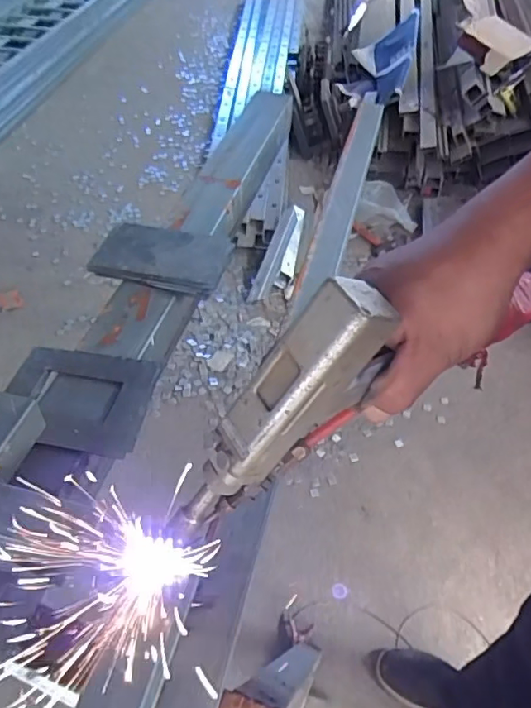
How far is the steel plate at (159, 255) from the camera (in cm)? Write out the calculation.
Edge pixels: (97, 249), (225, 269)
Physical size ≈ 17.3 cm
Size in the image = √((225 − 97)² + (269 − 249)²) = 130 px
Focal length ≈ 540 px
Distance from the camera = focal length × physical size / size in the image = 540 × 17.3 / 130 = 71.9 cm
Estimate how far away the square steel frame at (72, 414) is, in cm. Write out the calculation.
Edge pixels: (8, 385), (145, 414)
Physical size ≈ 15.1 cm
Size in the image = √((145 − 8)² + (414 − 385)²) = 140 px
Distance from the camera = focal length × physical size / size in the image = 540 × 15.1 / 140 = 58.2 cm
